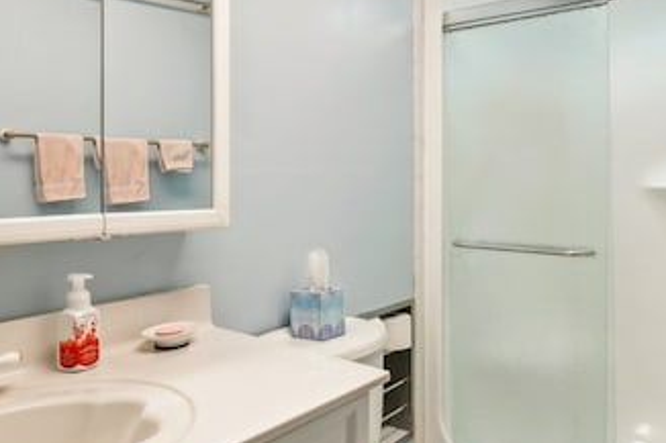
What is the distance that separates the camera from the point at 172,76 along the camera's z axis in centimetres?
121

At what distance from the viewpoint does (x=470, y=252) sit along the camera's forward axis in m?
2.18

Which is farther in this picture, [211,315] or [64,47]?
[211,315]

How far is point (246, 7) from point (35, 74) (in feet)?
1.93

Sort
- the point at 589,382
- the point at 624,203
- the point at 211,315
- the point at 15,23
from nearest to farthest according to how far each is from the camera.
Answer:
the point at 15,23 < the point at 211,315 < the point at 589,382 < the point at 624,203

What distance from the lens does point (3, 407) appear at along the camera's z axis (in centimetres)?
90

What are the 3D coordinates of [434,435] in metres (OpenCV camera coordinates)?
(0.36, 0.76, 2.15)

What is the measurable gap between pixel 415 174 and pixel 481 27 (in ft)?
1.87

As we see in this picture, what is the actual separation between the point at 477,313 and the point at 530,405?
362 millimetres

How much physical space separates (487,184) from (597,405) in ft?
2.77

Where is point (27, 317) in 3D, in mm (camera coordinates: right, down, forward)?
(-548, 169, 1057)

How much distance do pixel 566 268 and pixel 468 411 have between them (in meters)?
0.63

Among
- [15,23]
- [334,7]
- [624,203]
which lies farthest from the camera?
[624,203]

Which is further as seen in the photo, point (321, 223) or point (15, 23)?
point (321, 223)

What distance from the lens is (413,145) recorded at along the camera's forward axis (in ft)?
6.89

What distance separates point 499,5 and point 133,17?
1.34 m

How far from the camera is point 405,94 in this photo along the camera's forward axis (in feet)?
6.71

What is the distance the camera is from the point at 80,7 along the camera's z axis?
1.07 metres

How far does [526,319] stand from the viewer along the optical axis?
2141mm

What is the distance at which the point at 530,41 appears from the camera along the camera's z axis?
80.1 inches

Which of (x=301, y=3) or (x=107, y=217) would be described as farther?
(x=301, y=3)

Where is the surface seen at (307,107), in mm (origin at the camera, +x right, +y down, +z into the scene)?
(-73, -325, 1631)

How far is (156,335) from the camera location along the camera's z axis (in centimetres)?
116
